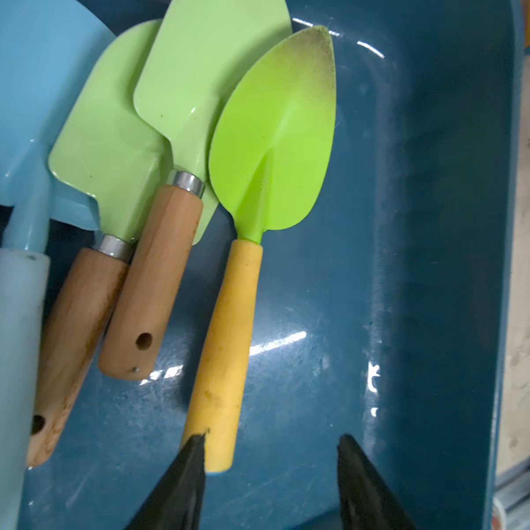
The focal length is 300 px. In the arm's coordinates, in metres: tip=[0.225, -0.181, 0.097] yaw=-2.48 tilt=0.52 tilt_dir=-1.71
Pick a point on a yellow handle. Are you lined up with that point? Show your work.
Yellow handle: at (223, 367)
Going straight down, the gripper lands at: (236, 358)
Offset right in the picture ≈ -0.007 m
Offset up in the picture ≈ -0.002 m
Picture right, in the arm's axes = (cos(yaw), sin(yaw)) = (cos(-2.48), sin(-2.48)) = (-0.789, -0.614)
Picture up, in the arm's axes = (-sin(yaw), cos(yaw)) = (0.614, -0.789)
Move = offset right * picture right + offset up * picture up = -0.007 * (-0.789, -0.614) + (-0.002) * (0.614, -0.789) = (0.004, 0.006) m
Goal = tip + move = (0.225, -0.181) + (0.004, 0.006) = (0.229, -0.175) m
Distance to move = sqrt(0.004^2 + 0.006^2) = 0.007 m
Lined up (within 0.02 m)? 0.007 < 0.02, so yes
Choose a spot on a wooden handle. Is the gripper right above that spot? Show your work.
Wooden handle: at (152, 284)
Going straight down, the gripper lands at: (236, 358)
Offset right in the picture ≈ -0.036 m
Offset up in the picture ≈ 0.037 m
Picture right, in the arm's axes = (cos(yaw), sin(yaw)) = (cos(-2.48), sin(-2.48)) = (-0.789, -0.614)
Picture up, in the arm's axes = (-sin(yaw), cos(yaw)) = (0.614, -0.789)
Move = offset right * picture right + offset up * picture up = -0.036 * (-0.789, -0.614) + 0.037 * (0.614, -0.789) = (0.051, -0.007) m
Goal = tip + move = (0.225, -0.181) + (0.051, -0.007) = (0.276, -0.188) m
Distance to move = sqrt(0.051^2 + (-0.007)^2) = 0.051 m
Lined up (within 0.02 m)? 0.051 >= 0.02, so no
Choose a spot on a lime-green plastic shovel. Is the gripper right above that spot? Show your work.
Lime-green plastic shovel: at (273, 138)
Going straight down, the gripper lands at: (236, 358)
Offset right in the picture ≈ 0.024 m
Offset up in the picture ≈ 0.101 m
Picture right, in the arm's axes = (cos(yaw), sin(yaw)) = (cos(-2.48), sin(-2.48)) = (-0.789, -0.614)
Picture up, in the arm's axes = (-sin(yaw), cos(yaw)) = (0.614, -0.789)
Move = offset right * picture right + offset up * picture up = 0.024 * (-0.789, -0.614) + 0.101 * (0.614, -0.789) = (0.043, -0.094) m
Goal = tip + move = (0.225, -0.181) + (0.043, -0.094) = (0.268, -0.275) m
Distance to move = sqrt(0.043^2 + (-0.094)^2) = 0.103 m
Lined up (within 0.02 m)? 0.103 >= 0.02, so no
